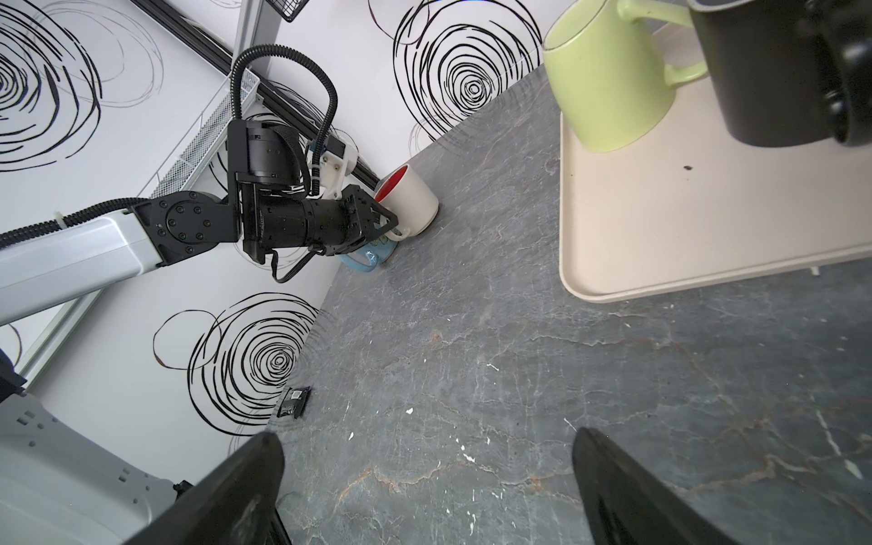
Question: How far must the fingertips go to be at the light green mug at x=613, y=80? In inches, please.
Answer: 11.4 in

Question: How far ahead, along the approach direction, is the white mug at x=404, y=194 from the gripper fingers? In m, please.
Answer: 0.405 m

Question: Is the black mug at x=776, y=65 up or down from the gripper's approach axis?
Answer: up

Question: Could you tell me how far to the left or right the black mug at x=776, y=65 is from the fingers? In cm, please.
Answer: 18.2 cm to the right

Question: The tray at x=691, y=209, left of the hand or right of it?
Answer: right

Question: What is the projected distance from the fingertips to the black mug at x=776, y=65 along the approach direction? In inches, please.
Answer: 5.0 in

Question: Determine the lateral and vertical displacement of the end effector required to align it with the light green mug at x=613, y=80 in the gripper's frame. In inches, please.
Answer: 5.9 in to the right; 4.2 in up

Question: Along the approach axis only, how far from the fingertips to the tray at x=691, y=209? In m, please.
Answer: 0.149 m

